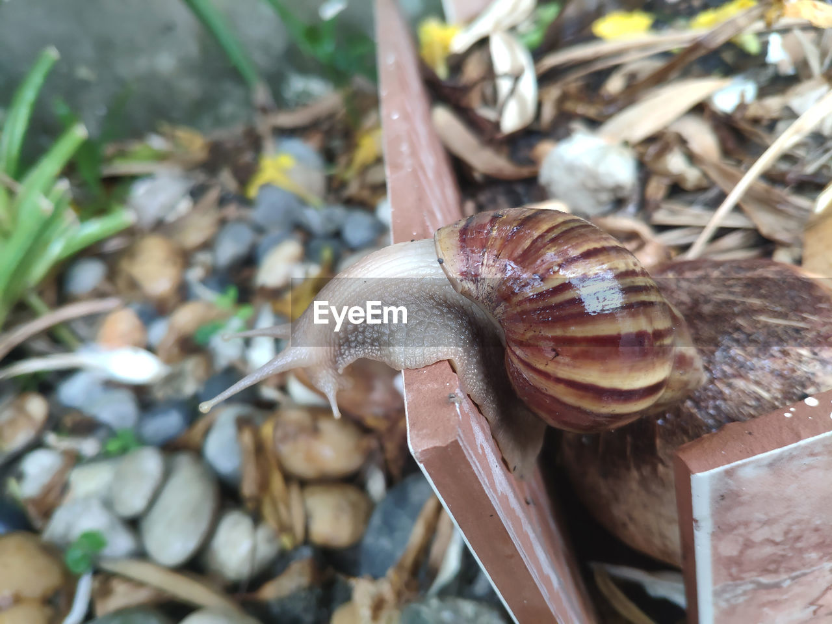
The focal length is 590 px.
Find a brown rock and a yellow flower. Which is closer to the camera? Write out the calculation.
Brown rock: at (318, 444), depth ≈ 18.5 cm
Yellow flower: at (279, 177), depth ≈ 27.9 cm
Depths: 18.5 < 27.9
Closer to the camera: brown rock
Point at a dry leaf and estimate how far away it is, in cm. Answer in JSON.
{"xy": [169, 582], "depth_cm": 17.0}
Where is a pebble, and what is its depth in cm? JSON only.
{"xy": [181, 513], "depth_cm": 17.9}
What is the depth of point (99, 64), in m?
0.302
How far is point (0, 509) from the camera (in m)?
0.192
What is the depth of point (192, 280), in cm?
25.6
